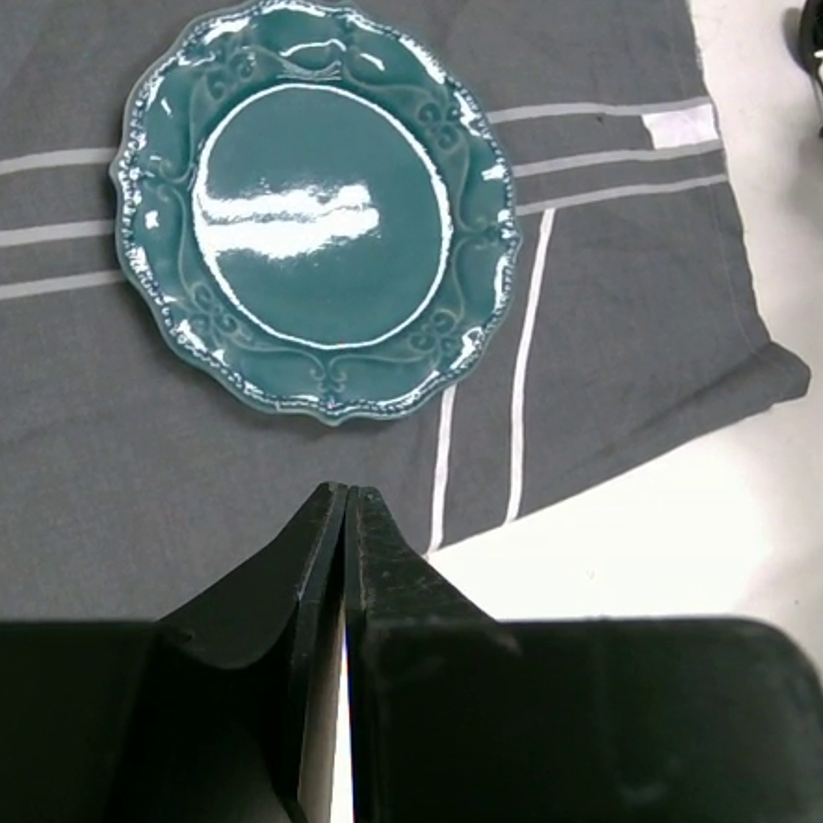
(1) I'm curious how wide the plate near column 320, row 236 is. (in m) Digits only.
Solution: 0.202
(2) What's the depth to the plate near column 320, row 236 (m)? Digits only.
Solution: 0.357
